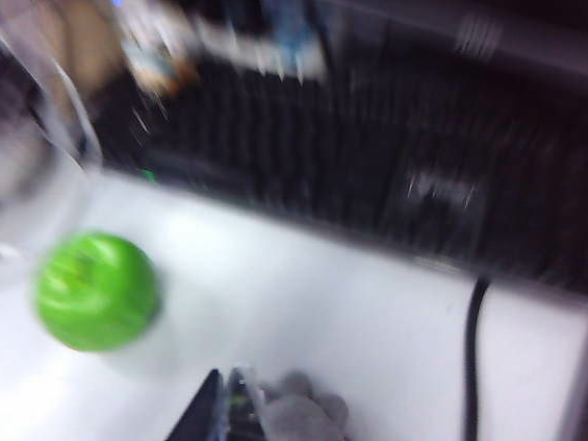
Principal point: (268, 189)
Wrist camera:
Q1. Please state where the octopus is relative to the camera as three numbers (x, y, z) in centimeters, using axes x right, y up, z backward.
A1. (1.9, -13.3, -27.6)

Q2. Along the camera axes (x right, y up, z backward), how far is the apple from the camera in each direction? Give signed values in centimeters.
A2. (-11.1, -6.6, -30.8)

